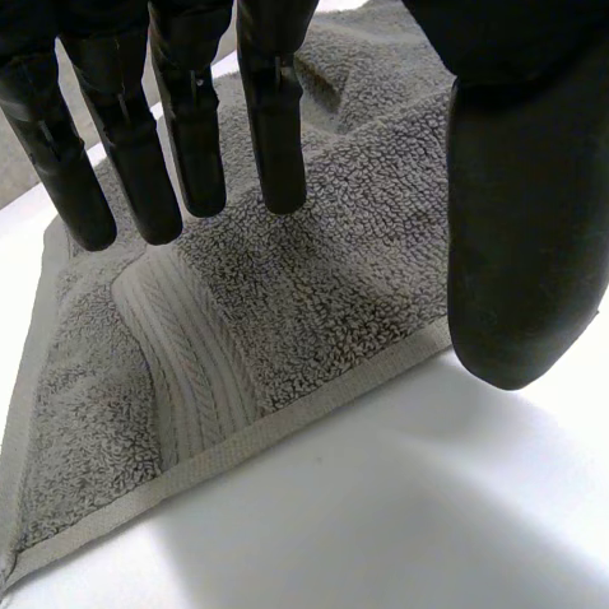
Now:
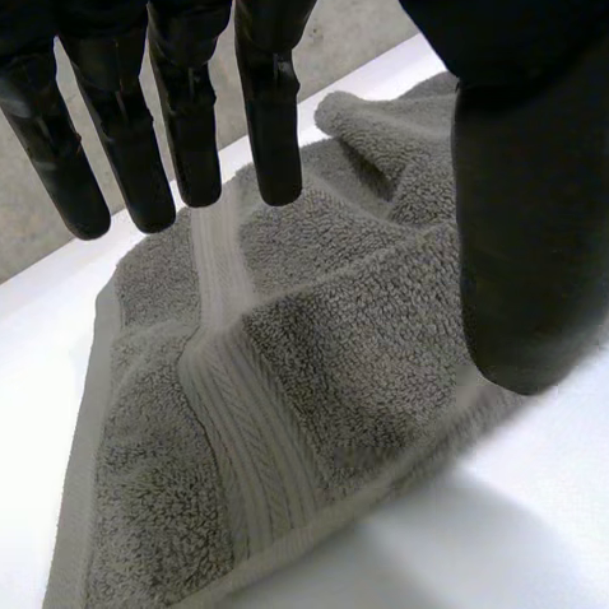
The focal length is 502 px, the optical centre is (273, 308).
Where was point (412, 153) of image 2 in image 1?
[354, 58]
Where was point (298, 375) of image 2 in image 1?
[228, 283]
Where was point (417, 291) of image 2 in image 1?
[343, 189]
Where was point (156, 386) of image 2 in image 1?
[91, 307]
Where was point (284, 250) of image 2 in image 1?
[230, 171]
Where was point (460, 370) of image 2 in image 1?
[390, 264]
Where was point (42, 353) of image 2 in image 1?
out of view
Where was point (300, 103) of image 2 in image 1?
hidden
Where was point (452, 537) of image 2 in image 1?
[372, 421]
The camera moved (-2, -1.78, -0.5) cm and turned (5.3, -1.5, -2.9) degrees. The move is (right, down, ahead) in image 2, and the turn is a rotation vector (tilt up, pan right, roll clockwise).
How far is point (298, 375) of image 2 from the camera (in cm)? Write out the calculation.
Match in image 1: (228, 283)
Lens distortion: small
Corrected for the turn = (228, 283) rotated by (-5.3, 1.5, 2.9) degrees = (241, 328)
Parallax in x = 241 - 298 = -57 px
Pixels from centre = 241 - 273 = -32 px
Depth = (focal length * move right - pixels from centre * move ahead) / parallax = (502 * (-2) - (-32) * (-0.5)) / (-57) = (-1004 - 16) / (-57) = -1020 / (-57) = 17.9 cm
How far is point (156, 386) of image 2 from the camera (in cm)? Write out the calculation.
Match in image 1: (91, 307)
Lens distortion: small
Corrected for the turn = (91, 307) rotated by (-5.3, 1.5, 2.9) degrees = (104, 344)
Parallax in x = 104 - 156 = -52 px
Pixels from centre = 104 - 273 = -169 px
Depth = (focal length * move right - pixels from centre * move ahead) / parallax = (502 * (-2) - (-169) * (-0.5)) / (-52) = (-1004 - 84.5) / (-52) = -1088.5 / (-52) = 20.9 cm
